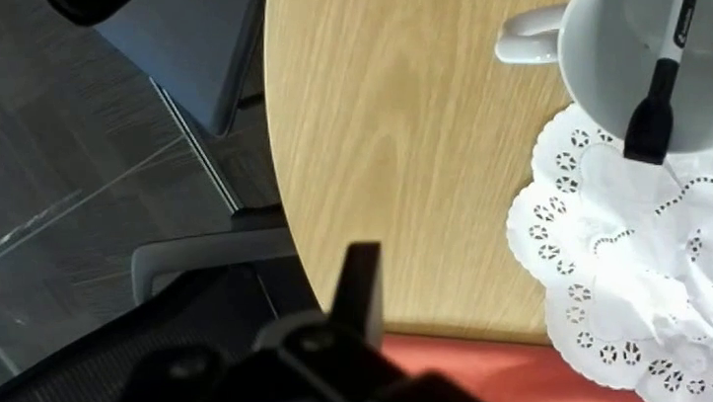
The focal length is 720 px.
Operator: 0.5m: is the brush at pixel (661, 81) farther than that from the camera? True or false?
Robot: False
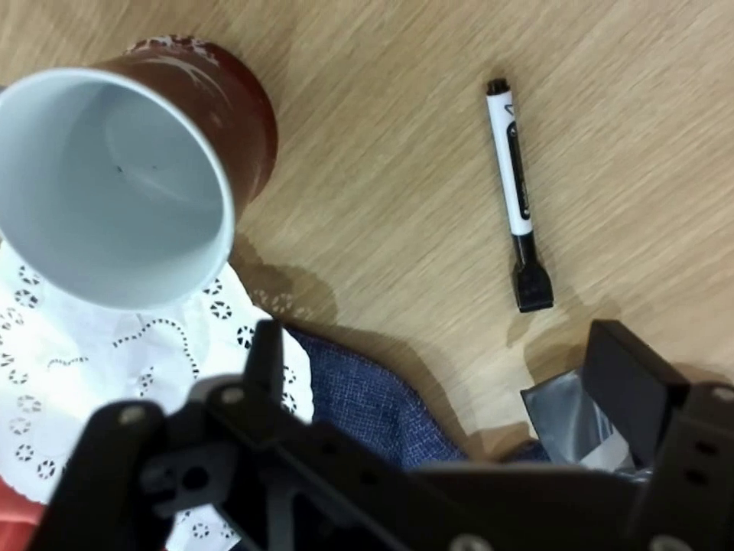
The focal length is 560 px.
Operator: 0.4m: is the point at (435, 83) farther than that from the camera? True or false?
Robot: False
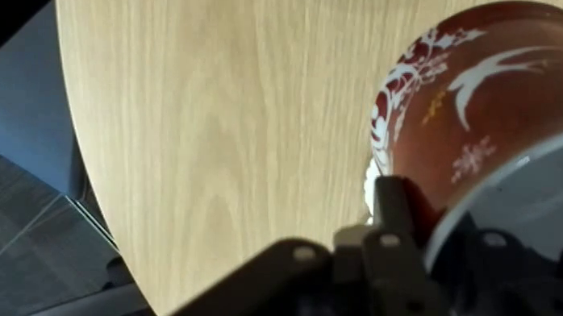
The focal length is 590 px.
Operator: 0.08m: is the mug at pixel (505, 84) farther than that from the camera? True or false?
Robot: True
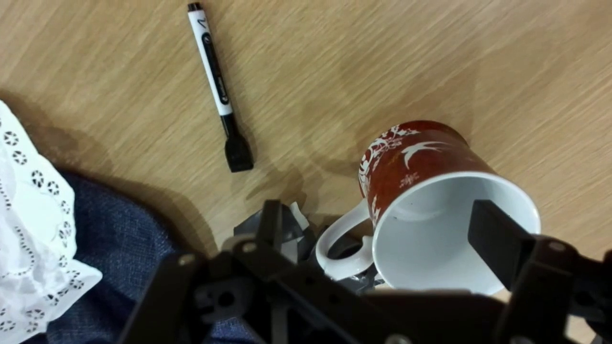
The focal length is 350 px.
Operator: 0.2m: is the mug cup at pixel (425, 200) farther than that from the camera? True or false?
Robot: True
